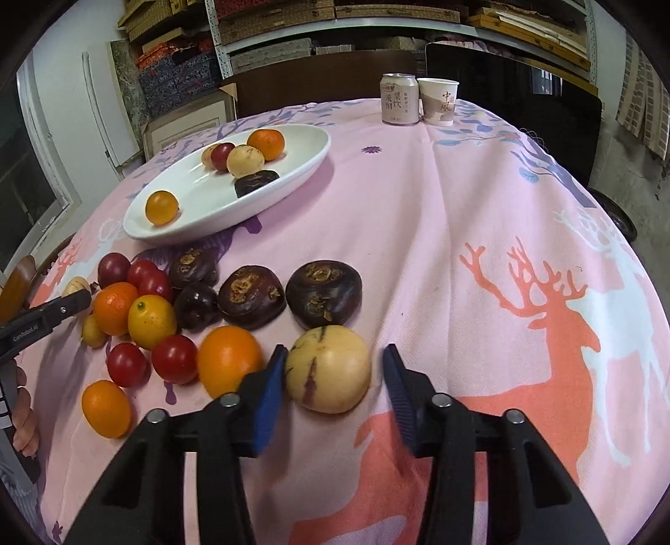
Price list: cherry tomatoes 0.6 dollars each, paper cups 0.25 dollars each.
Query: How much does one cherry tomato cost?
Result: One cherry tomato costs 0.6 dollars.
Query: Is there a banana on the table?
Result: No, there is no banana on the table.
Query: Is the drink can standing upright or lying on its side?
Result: The drink can is standing upright.
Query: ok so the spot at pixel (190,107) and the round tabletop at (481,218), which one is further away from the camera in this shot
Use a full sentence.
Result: Of the spot at pixel (190,107) and the round tabletop at (481,218), the more distant from the viewpoint is the spot at pixel (190,107).
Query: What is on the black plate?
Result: The plate is white; it holds small fruits and vegetables.
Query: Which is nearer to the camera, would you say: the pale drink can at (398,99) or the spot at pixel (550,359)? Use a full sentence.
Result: Out of the pale drink can at (398,99) and the spot at pixel (550,359), closest to the camera is the spot at pixel (550,359).
